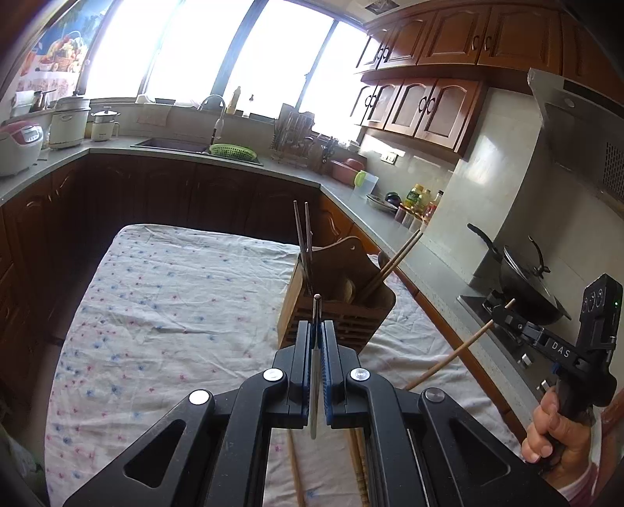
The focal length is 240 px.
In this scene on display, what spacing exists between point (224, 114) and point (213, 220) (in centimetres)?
79.5

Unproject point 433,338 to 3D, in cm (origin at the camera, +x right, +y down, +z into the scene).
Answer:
(29.6, 18.2, 54.2)

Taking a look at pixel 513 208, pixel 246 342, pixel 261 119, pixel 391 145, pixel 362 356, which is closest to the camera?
pixel 246 342

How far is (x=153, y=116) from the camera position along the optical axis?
1.129 m

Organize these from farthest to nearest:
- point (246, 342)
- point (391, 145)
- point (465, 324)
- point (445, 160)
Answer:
point (391, 145) > point (445, 160) > point (465, 324) > point (246, 342)

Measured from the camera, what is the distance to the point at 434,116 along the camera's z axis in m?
0.961

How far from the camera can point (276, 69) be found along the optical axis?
4.567ft

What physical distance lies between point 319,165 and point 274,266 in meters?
1.401

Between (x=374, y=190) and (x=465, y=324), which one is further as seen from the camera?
(x=374, y=190)

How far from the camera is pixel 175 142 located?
127.1cm

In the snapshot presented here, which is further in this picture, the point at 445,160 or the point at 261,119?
the point at 261,119

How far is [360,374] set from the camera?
2.93 inches

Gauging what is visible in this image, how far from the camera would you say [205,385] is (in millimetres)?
267

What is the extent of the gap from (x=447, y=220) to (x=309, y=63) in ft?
5.380

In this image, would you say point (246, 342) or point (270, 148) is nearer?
point (246, 342)

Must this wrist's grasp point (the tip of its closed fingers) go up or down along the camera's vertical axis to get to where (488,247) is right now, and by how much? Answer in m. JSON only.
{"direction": "up", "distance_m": 0.105}

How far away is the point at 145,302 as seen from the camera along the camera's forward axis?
326mm

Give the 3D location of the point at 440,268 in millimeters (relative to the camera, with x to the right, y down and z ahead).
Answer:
(484, 6, 851)

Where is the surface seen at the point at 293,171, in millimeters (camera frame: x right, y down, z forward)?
(-140, -589, 1418)

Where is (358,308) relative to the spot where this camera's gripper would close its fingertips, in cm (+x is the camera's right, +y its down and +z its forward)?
(6.1, 2.5, 20.9)

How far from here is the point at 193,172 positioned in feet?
3.559

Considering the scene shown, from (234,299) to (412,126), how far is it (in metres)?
1.278

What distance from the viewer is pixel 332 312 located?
13.25 inches

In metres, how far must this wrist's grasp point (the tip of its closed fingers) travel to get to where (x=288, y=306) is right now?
0.230

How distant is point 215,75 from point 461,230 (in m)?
1.909

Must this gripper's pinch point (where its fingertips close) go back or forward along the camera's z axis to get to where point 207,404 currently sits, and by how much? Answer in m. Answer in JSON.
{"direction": "back", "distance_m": 0.073}

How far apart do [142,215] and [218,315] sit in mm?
1135
